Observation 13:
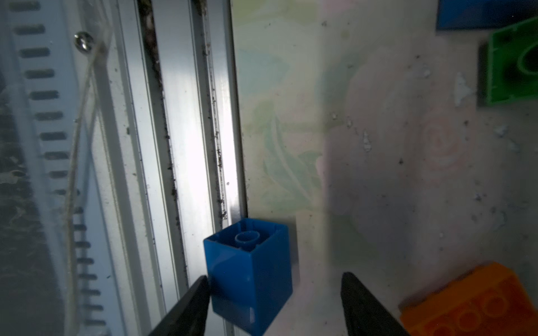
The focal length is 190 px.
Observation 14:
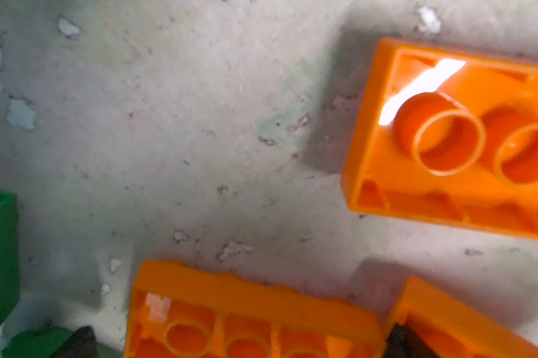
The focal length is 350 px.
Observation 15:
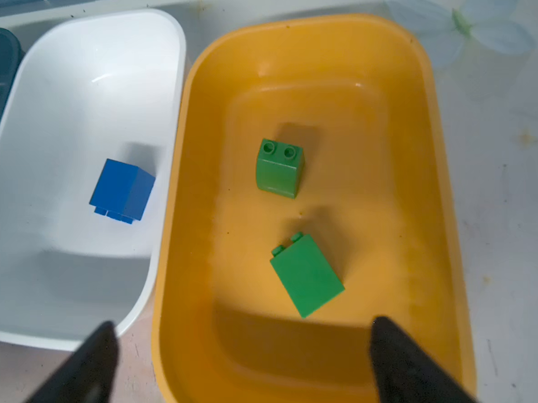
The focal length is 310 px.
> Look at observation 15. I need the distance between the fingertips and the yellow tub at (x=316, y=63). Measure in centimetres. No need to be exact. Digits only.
21
